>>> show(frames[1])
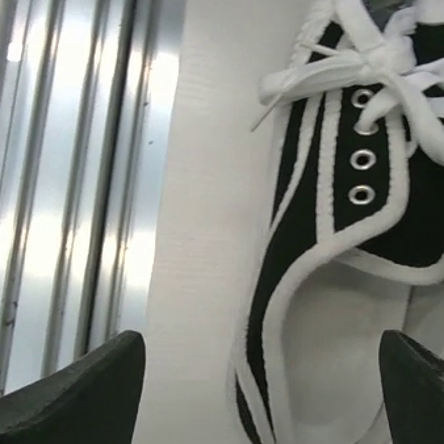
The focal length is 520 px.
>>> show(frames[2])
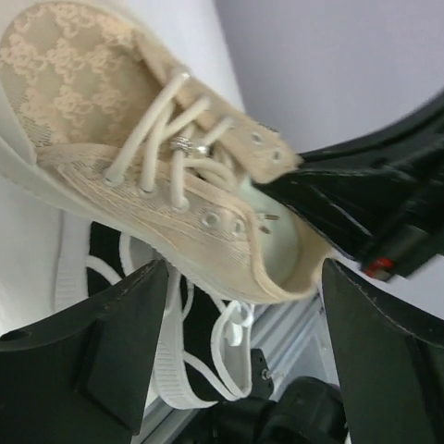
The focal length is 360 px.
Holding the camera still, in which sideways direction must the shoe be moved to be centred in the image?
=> Right.
